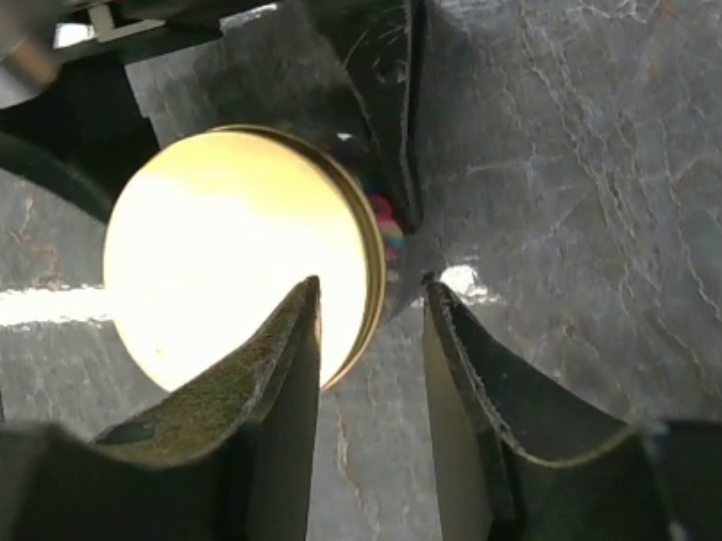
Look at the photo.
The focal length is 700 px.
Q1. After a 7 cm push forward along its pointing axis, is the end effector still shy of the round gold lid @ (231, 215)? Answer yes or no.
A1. no

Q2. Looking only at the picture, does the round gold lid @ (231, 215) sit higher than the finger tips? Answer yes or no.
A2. yes

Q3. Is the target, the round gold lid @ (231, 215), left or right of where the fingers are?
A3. left

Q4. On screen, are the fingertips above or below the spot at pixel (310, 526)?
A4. above

